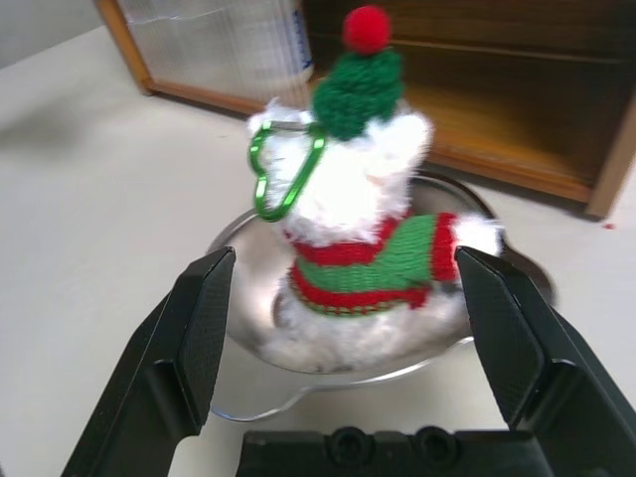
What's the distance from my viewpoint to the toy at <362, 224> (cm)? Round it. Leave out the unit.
16
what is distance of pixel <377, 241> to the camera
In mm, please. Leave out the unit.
162
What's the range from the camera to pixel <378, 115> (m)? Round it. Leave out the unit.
0.15
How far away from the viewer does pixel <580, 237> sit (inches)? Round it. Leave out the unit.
9
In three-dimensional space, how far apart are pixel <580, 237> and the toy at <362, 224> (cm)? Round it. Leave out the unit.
15
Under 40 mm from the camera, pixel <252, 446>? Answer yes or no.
no
